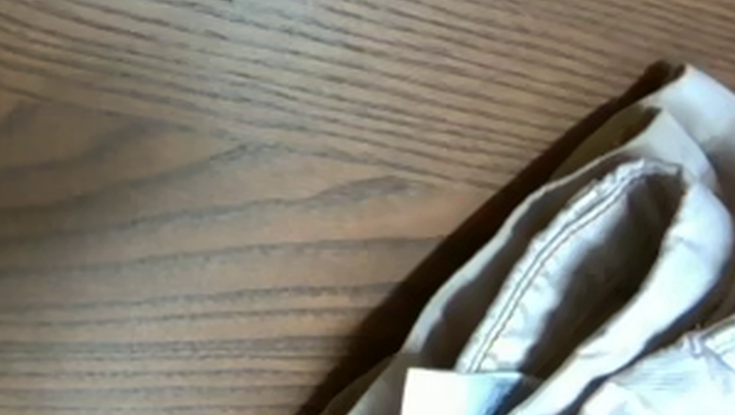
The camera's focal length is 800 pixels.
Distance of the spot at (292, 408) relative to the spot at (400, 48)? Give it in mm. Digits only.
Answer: 122
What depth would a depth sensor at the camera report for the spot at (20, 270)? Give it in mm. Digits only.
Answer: 224
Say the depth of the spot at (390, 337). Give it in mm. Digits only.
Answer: 275
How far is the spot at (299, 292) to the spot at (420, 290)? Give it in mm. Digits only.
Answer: 41
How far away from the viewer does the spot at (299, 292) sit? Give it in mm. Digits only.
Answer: 258
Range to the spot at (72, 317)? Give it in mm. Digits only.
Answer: 233
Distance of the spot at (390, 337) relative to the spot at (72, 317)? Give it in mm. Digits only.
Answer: 105
